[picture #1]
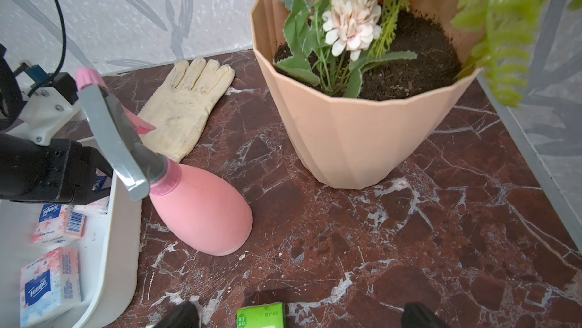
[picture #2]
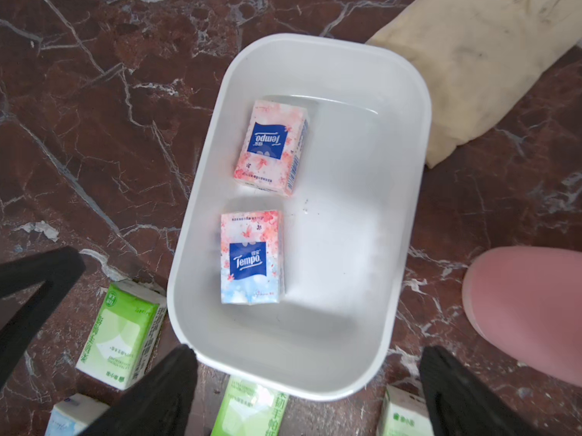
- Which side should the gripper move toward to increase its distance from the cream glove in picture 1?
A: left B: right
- B: right
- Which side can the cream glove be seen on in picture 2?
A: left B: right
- B: right
